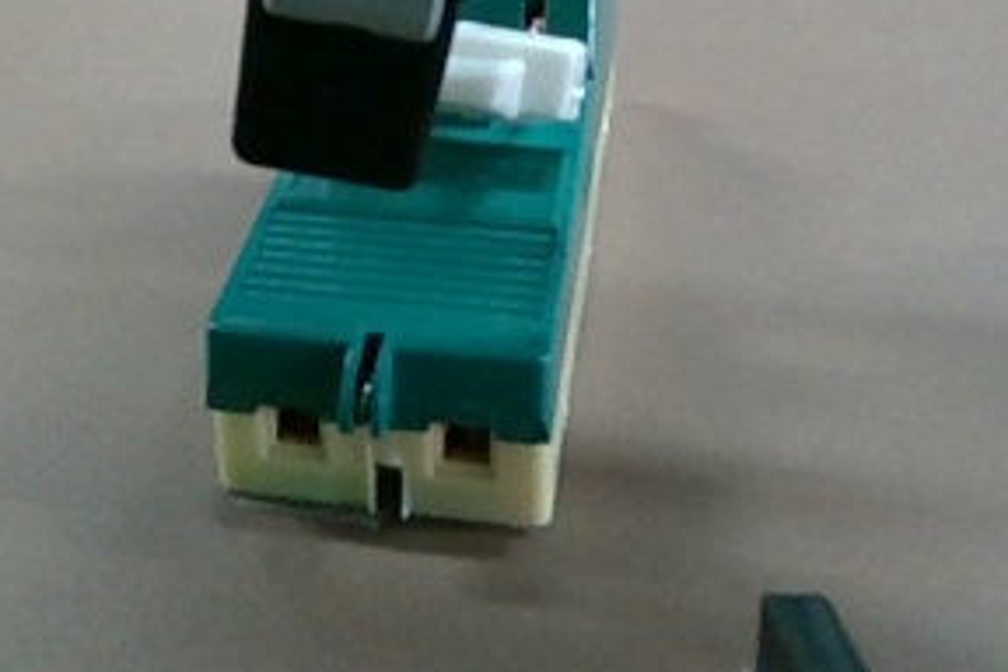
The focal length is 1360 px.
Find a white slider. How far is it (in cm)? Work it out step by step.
Pixel: (505, 75)
Edge pixels: (508, 121), (522, 34)
Apparent size = sqrt((522 - 508)^2 + (121 - 34)^2) = 88 px
Real size ≈ 1.2 cm
Depth = focal length * real size / apparent size = 1360 * 1.2 / 88 = 18.5 cm
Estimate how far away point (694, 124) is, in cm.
26.4
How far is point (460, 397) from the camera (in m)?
0.163
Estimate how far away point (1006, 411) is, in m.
0.193
